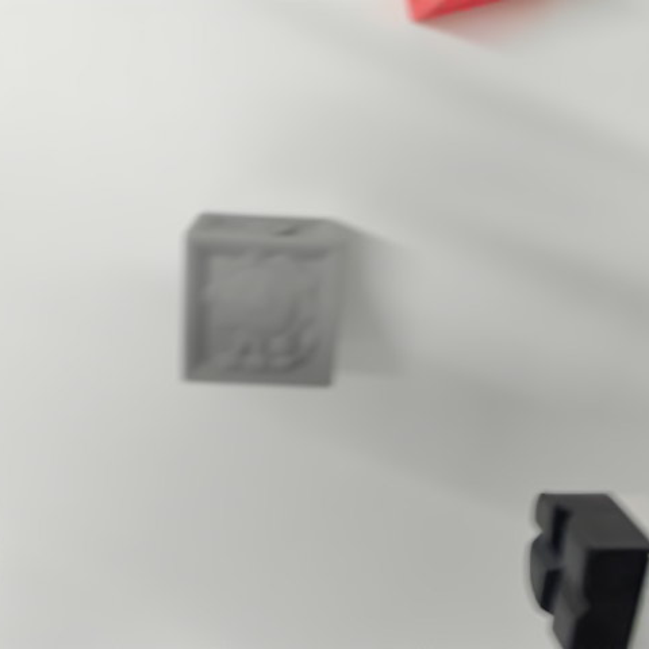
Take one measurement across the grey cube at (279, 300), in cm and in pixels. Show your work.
True size ≈ 5.3 cm
Endpoints: (187, 296), (341, 303)
Size in pixels = √((341 − 187)² + (303 − 296)²) = 154 px
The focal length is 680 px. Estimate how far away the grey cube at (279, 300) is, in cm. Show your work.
Distance = focal length × true size / size in pixels = 680 × 5.3 / 154 = 23.4 cm
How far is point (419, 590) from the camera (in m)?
0.32
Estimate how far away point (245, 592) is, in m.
0.32
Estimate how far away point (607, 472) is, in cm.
30.6
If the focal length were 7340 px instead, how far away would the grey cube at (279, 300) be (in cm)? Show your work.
Distance = focal length × true size / size in pixels = 7340 × 5.3 / 154 = 252.6 cm
